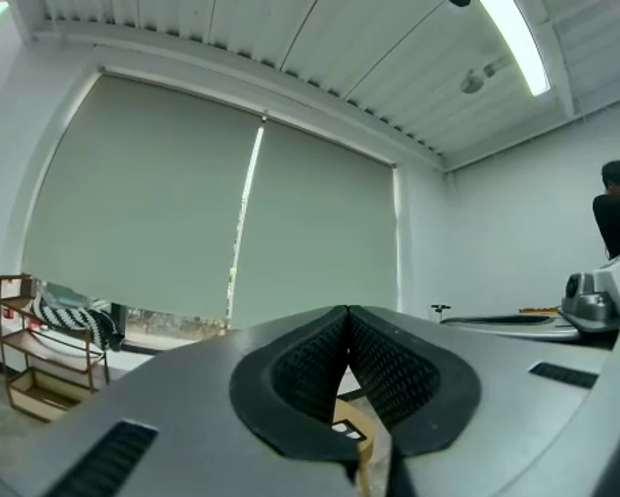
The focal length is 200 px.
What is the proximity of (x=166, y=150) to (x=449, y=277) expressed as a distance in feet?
11.65

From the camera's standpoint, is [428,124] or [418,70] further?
[428,124]

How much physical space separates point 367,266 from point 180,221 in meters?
1.80

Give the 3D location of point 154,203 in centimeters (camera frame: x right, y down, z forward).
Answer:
(-120.3, -28.8, 139.9)

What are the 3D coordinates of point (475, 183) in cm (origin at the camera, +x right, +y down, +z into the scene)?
(243.6, -88.1, 233.4)

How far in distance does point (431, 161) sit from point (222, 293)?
119.44 inches

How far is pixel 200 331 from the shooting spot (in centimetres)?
165.1

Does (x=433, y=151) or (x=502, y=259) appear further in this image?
(x=433, y=151)

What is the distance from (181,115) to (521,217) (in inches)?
155.88

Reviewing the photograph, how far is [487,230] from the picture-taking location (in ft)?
7.26

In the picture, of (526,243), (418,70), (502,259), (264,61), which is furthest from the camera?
(502,259)

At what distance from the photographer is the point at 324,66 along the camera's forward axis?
1.44 meters

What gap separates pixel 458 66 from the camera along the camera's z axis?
1.10 meters

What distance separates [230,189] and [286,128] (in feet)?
2.85

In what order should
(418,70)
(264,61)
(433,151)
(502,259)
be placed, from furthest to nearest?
(433,151) → (502,259) → (264,61) → (418,70)

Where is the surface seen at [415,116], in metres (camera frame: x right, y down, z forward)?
(1.237, -1.549, 1.901)

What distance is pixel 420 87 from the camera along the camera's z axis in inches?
58.14

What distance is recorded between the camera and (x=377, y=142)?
2175 millimetres

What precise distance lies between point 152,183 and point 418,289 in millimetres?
2790

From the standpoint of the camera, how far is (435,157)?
98.80 inches

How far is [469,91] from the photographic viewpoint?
3.389 feet

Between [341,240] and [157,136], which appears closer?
[157,136]

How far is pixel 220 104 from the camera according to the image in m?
1.60
